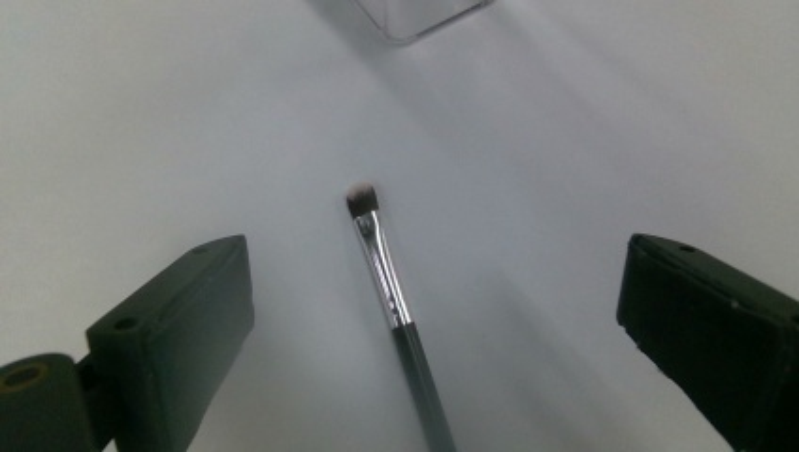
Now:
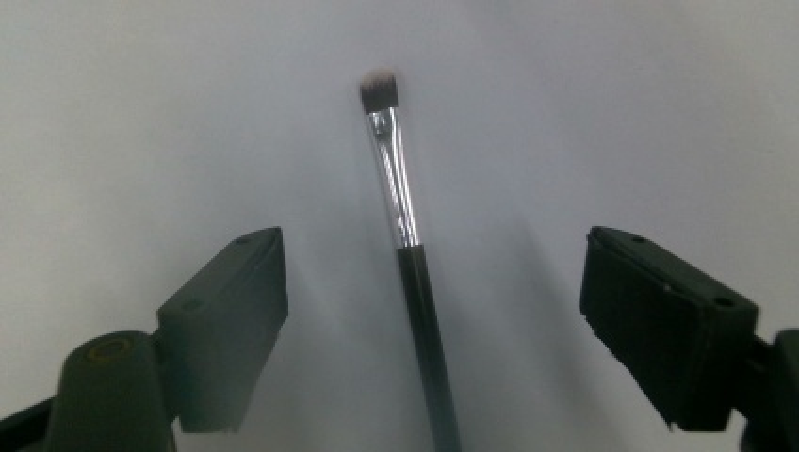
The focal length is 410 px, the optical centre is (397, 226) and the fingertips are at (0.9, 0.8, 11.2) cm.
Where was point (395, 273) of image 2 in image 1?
[391, 348]
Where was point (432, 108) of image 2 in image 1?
[407, 207]
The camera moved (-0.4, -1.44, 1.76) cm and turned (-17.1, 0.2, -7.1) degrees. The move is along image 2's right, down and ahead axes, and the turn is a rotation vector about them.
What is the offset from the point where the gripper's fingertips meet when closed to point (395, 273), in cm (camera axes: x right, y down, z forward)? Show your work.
Match in image 1: (391, 348)
Lens distortion: small
Without the rotation = (391, 348) rotated by (17.1, -0.2, 7.1) degrees = (383, 221)
Shift in y = 221 - 273 = -52 px
Pixels from centre = 221 - 226 = -5 px
Depth = (focal length * move down - pixels from centre * move ahead) / shift = (410 * (-1.44) - (-5) * 1.76) / (-52) = (-590.4 - (-8.8)) / (-52) = -581.6 / (-52) = 11.2 cm
Right of the camera = (x - centre x) * depth / focal length = (395 - 397) * 11.2 / 410 = -0.1 cm
Down from the camera = (y - centre y) * depth / focal length = (273 - 226) * 11.2 / 410 = 1.3 cm
Offset = (right, down, depth) - fingertips = (-0.1, 1.3, 11.2) - (0.9, 0.8, 11.2) = (-1.0, 0.5, 0.0) cm
Between the fingers? yes
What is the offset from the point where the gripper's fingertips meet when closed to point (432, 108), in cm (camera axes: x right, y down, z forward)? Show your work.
Match in image 1: (407, 207)
Lens distortion: small
Without the rotation = (407, 207) rotated by (17.1, -0.2, 7.1) degrees = (416, 81)
Shift in y = 81 - 108 = -27 px
Pixels from centre = 81 - 226 = -145 px
Depth = (focal length * move down - pixels from centre * move ahead) / shift = (410 * (-1.44) - (-145) * 1.76) / (-27) = (-590.4 - (-255.2)) / (-27) = -335.2 / (-27) = 12.4 cm
Right of the camera = (x - centre x) * depth / focal length = (432 - 397) * 12.4 / 410 = 1.1 cm
Down from the camera = (y - centre y) * depth / focal length = (108 - 226) * 12.4 / 410 = -3.6 cm
Offset = (right, down, depth) - fingertips = (1.1, -3.6, 12.4) - (0.9, 0.8, 11.2) = (0.2, -4.4, 1.2) cm
Between the fingers? no
